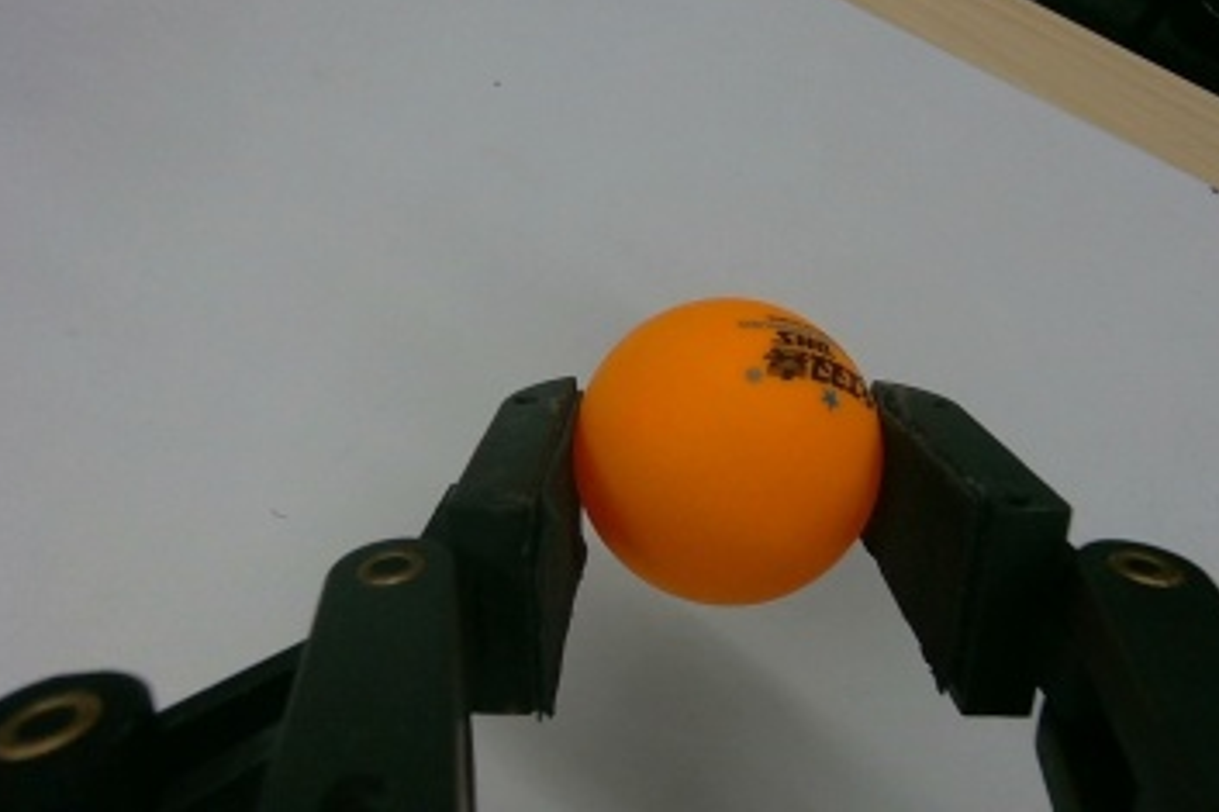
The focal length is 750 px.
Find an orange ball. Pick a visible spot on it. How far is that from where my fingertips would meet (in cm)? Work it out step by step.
Where the fingertips would meet: at (721, 440), depth: about 11.2 cm
Orange ball: at (726, 450), depth: about 7.9 cm
Ahead = object depth - fingertip depth = 7.9 - 11.2 = -3.3 cm
Right of the fingertips: about -0.2 cm
Down from the fingertips: about -0.1 cm
Distance = sqrt(ahead^2 + right^2 + down^2) = sqrt((-3.3)^2 + (-0.2)^2 + (-0.1)^2) = 3.3 cm
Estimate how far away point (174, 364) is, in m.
0.16
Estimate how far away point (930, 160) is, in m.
0.22
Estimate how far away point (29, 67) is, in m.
0.20
